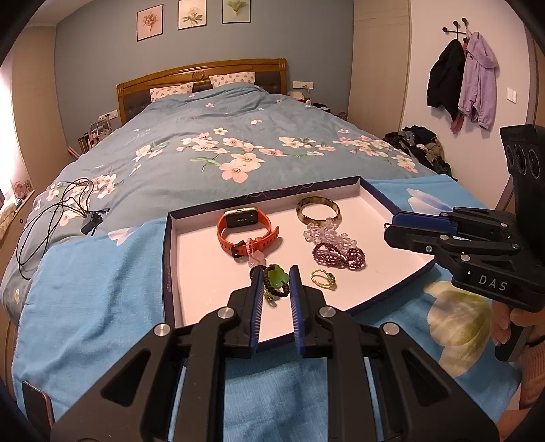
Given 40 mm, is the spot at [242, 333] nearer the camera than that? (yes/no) No.
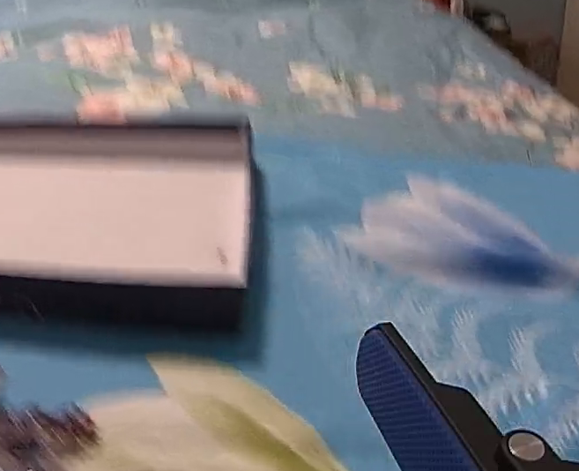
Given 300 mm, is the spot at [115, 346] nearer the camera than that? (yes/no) Yes.
